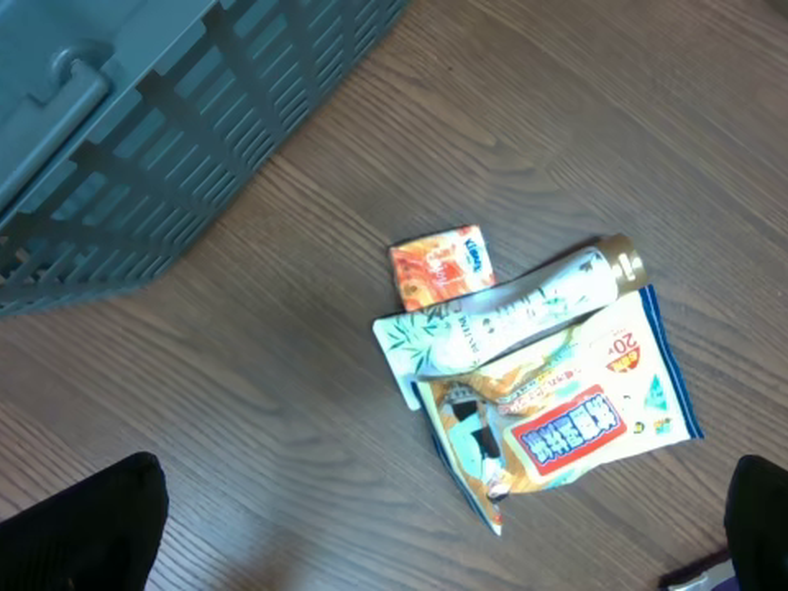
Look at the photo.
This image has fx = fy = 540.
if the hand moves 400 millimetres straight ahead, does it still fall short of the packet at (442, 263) No
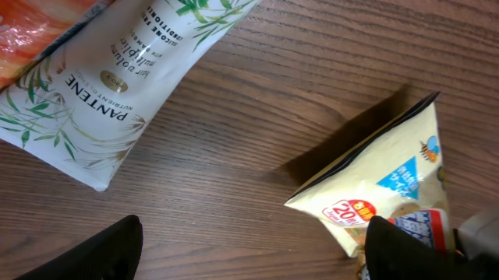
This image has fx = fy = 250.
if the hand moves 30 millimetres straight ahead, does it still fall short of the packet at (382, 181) Yes
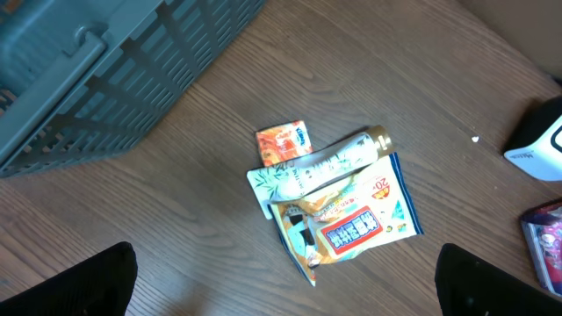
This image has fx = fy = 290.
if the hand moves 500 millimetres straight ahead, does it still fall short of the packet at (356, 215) No
